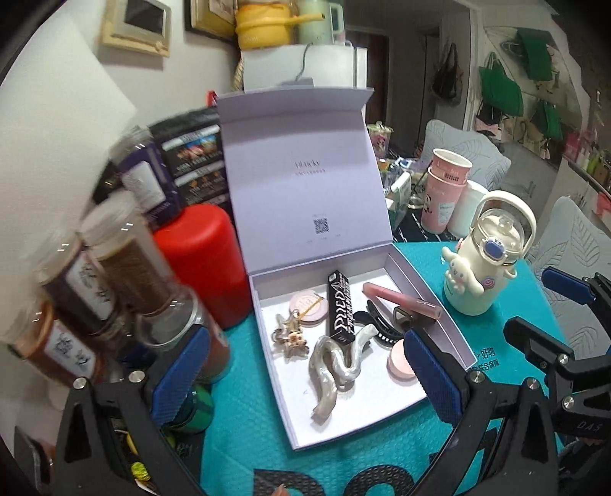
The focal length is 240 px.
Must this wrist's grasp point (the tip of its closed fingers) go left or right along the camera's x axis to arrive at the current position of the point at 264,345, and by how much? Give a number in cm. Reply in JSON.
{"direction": "left", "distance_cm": 4.3}

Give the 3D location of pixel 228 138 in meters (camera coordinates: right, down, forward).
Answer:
(-0.105, -0.166, 0.282)

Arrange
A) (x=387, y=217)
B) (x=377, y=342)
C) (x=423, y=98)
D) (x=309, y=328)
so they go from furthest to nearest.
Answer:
(x=423, y=98)
(x=387, y=217)
(x=309, y=328)
(x=377, y=342)

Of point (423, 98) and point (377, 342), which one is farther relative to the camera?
point (423, 98)

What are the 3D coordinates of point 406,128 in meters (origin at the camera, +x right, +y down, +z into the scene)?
(1.436, -1.837, 2.708)

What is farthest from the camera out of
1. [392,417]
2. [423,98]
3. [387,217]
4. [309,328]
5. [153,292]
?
[423,98]

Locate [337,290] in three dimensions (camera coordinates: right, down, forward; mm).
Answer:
(43, 43, 305)

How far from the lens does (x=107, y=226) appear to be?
129 mm

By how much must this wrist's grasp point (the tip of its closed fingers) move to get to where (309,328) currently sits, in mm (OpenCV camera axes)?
(7, 60, 175)

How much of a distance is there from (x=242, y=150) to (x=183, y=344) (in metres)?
0.274

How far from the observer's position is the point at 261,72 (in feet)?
2.264

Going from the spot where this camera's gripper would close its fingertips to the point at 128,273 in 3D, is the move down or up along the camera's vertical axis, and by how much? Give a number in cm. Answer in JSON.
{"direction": "up", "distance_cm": 2.2}

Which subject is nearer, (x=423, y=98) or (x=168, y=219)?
(x=168, y=219)

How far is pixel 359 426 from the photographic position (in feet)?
0.541

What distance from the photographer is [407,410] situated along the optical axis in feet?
0.703

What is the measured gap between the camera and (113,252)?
136 millimetres

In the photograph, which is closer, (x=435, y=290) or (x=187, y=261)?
(x=187, y=261)

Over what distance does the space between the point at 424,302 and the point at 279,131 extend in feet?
0.978

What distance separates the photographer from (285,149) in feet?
0.983

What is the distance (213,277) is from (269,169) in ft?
0.520

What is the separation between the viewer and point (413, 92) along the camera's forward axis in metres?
2.290

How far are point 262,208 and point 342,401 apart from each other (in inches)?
10.26

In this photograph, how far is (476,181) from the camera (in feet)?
1.712

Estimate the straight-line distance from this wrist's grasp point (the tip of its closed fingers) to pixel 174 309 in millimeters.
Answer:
140

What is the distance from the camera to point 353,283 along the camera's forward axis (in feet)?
1.178

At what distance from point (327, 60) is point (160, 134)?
80.4 cm

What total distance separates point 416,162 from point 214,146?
0.522 meters
